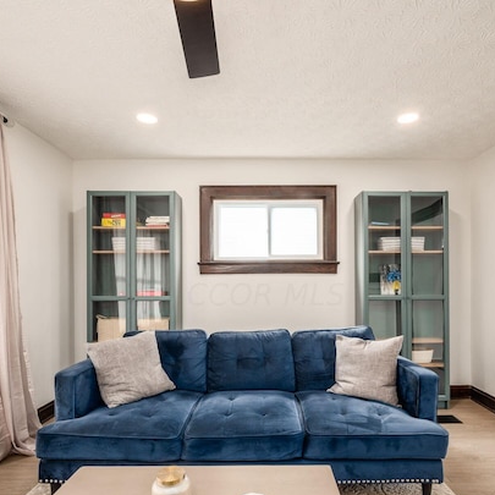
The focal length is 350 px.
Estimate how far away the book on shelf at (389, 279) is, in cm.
350.0
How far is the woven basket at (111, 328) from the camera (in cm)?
343.3
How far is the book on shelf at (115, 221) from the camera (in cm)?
340.4
